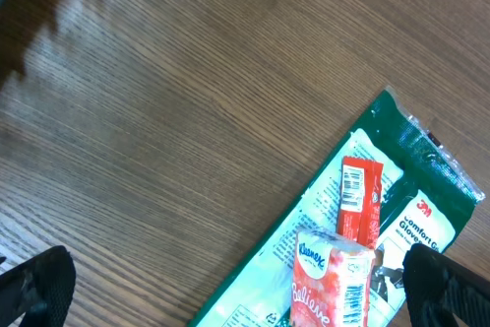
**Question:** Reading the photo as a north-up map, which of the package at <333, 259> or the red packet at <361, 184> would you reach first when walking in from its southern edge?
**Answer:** the package

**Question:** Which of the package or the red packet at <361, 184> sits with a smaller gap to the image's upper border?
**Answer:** the red packet

